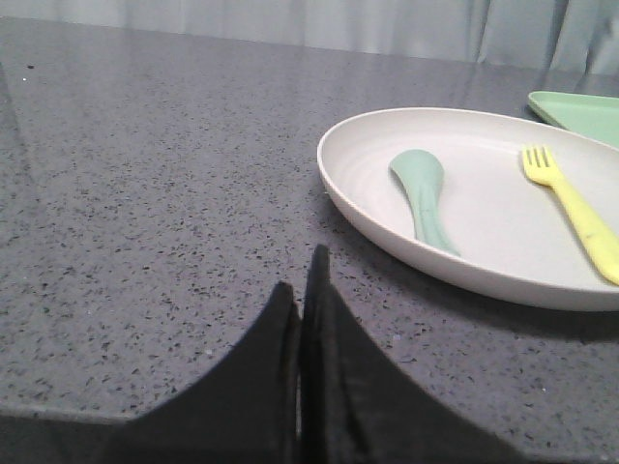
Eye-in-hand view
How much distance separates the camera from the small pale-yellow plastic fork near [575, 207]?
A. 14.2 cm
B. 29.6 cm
B. 29.6 cm
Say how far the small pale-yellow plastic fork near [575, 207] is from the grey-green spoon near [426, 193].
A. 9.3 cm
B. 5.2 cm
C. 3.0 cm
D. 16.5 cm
A. 9.3 cm
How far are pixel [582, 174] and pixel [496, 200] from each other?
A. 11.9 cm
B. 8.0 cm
B. 8.0 cm
